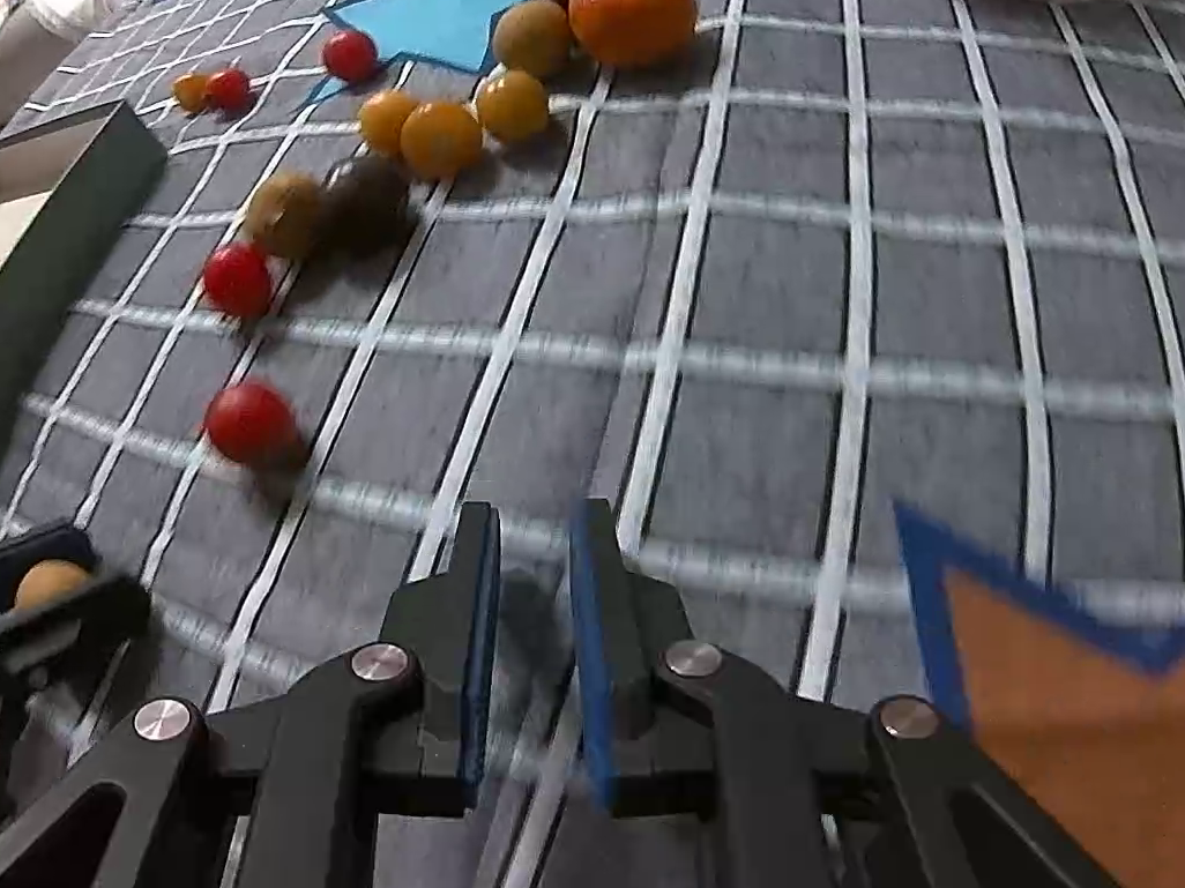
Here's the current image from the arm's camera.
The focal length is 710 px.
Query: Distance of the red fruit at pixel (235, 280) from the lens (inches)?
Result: 7.3 inches
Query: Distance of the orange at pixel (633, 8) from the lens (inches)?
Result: 7.4 inches
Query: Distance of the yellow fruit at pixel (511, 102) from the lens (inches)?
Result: 7.5 inches
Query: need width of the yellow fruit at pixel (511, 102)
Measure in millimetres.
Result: 20 millimetres
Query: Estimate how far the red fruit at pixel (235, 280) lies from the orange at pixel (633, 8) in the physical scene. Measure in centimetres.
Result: 13.7 centimetres
